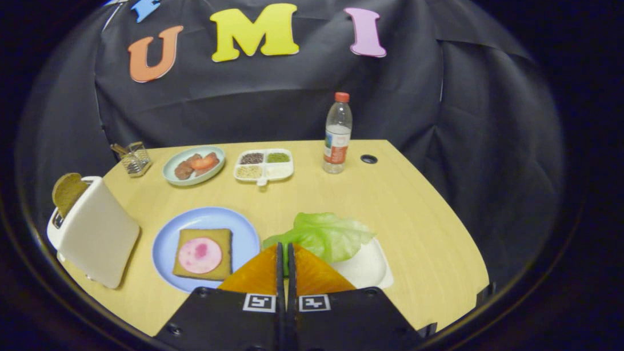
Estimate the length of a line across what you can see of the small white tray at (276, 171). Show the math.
Physical span ≈ 16.8 cm
Edges: (234, 167), (293, 167)
Span in pixels = 293 − 234 = 59 px
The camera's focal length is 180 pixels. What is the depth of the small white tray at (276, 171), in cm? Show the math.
Depth = focal length × physical span / span in pixels = 180 × 16.8 / 59 = 51.3 cm
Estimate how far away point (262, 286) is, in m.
0.08
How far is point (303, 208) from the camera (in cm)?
38.1
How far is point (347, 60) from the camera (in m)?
0.61
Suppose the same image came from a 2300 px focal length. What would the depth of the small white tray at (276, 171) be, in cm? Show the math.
Depth = focal length × physical span / span in pixels = 2300 × 16.8 / 59 = 654.9 cm
